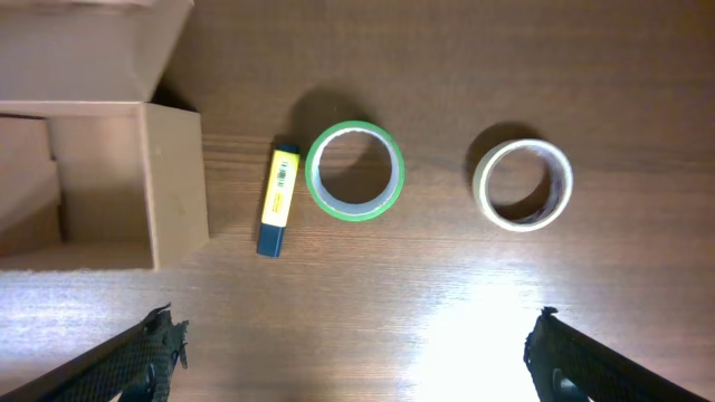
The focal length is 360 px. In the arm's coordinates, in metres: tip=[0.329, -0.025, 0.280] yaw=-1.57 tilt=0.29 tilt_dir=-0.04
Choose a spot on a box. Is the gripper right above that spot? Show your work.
Box: pixel (125, 141)
Where the gripper would land: (352, 194)
Gap right in the image ≈ -0.234 m
Gap up in the image ≈ 0.053 m
Image right, in the arm's axes = (cos(yaw), sin(yaw)) = (cos(-1.57), sin(-1.57)) = (0.001, -1.000)
Image up, in the arm's axes = (-sin(yaw), cos(yaw)) = (1.000, 0.001)
Move = gap right * image right + gap up * image up = -0.234 * (0.001, -1.000) + 0.053 * (1.000, 0.001) = (0.053, 0.234) m
New position = tip + move = (0.329, -0.025) + (0.053, 0.234) = (0.382, 0.209) m
Length of the move = sqrt(0.053^2 + 0.234^2) = 0.240 m
Lined up (within 0.02 m)? 0.240 >= 0.02, so no
